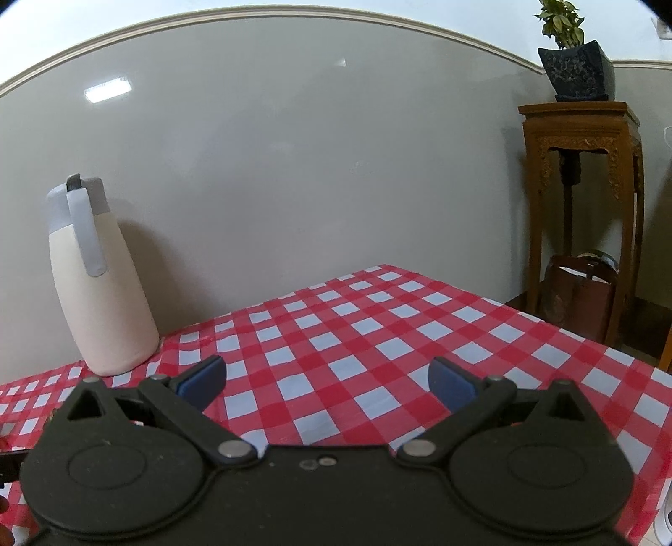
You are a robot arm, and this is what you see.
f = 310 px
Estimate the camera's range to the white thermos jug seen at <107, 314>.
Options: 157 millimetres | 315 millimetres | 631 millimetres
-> 315 millimetres
